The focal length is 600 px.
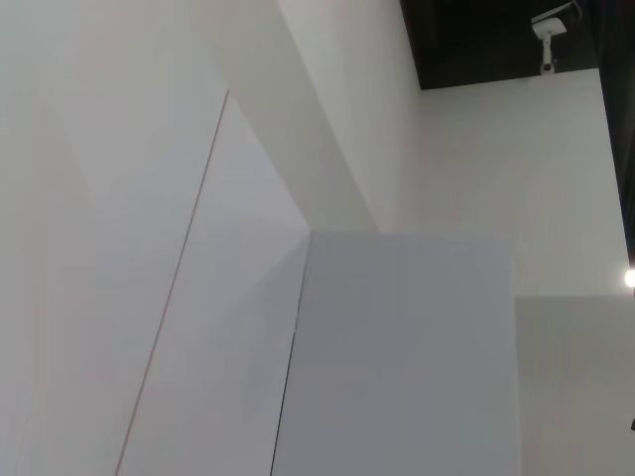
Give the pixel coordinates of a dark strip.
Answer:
[496, 40]

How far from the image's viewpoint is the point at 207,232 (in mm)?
844

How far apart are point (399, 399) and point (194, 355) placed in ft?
1.254

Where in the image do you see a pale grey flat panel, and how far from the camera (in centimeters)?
(407, 356), 104.4 centimeters

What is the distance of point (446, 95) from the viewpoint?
2631 millimetres

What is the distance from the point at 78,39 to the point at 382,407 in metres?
0.711

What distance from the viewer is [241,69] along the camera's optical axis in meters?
1.033

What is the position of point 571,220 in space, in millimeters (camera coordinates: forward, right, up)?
(2149, 920, 70)

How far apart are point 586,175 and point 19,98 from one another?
2.111 m

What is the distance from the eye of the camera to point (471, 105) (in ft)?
8.413

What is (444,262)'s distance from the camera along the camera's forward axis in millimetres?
1128

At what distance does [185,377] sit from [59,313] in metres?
0.238

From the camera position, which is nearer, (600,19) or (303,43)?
(303,43)

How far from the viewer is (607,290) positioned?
1.983m

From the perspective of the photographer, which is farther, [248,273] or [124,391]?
[248,273]

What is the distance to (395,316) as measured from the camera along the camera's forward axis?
109.0 centimetres

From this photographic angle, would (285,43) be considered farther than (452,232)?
No

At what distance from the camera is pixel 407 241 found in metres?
1.172

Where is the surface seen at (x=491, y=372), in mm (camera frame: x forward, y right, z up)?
(997, 296, -217)
